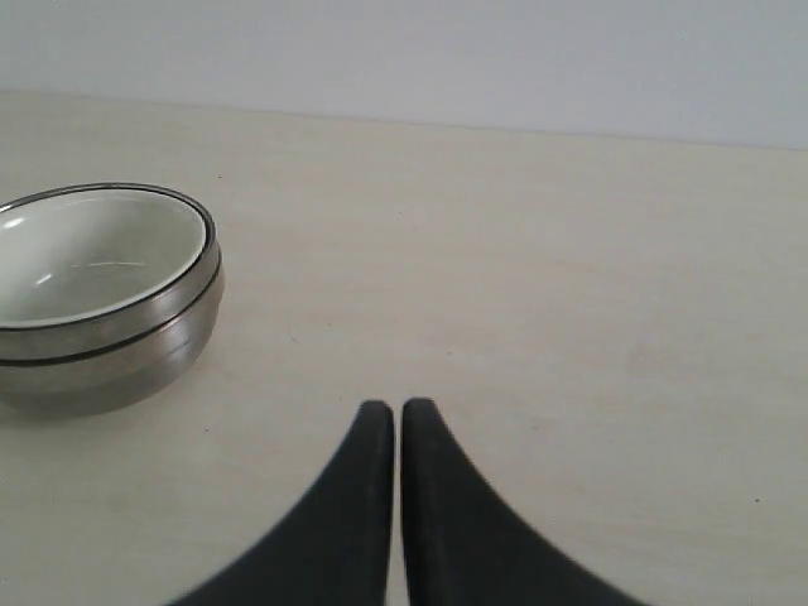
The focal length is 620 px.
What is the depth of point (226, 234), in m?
0.486
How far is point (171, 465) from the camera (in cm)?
31.4
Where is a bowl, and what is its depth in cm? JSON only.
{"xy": [114, 278], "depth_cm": 39.0}
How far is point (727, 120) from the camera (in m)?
0.622
